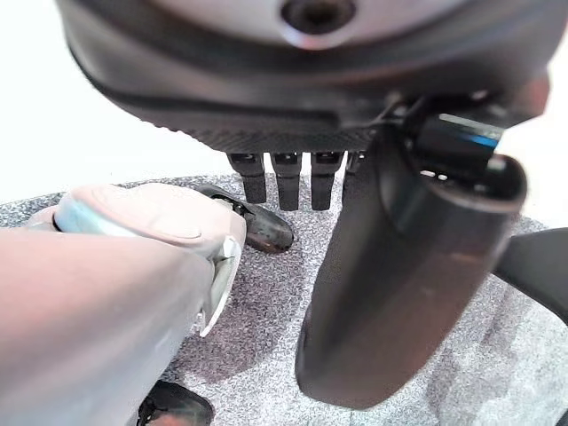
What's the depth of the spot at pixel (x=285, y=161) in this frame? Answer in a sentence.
Looking through the camera, the spot at pixel (x=285, y=161) is about 15.0 centimeters away.

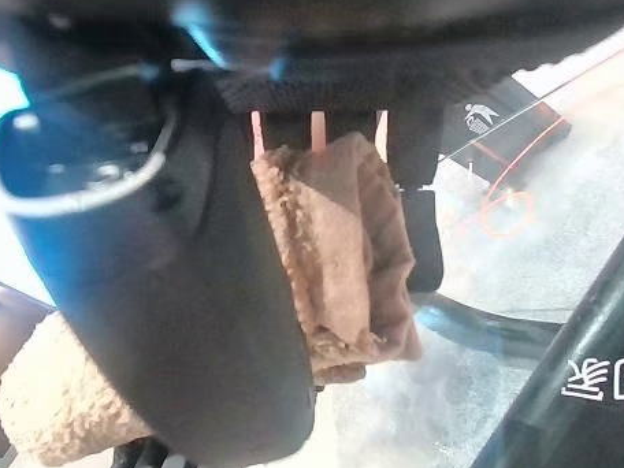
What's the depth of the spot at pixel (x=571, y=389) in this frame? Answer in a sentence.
Looking through the camera, the spot at pixel (x=571, y=389) is about 23.9 centimeters away.

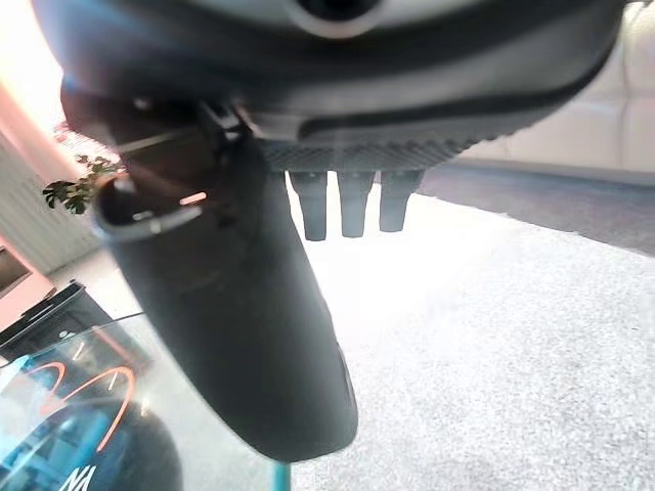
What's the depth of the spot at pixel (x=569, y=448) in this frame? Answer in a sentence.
Looking through the camera, the spot at pixel (x=569, y=448) is about 33.3 centimeters away.

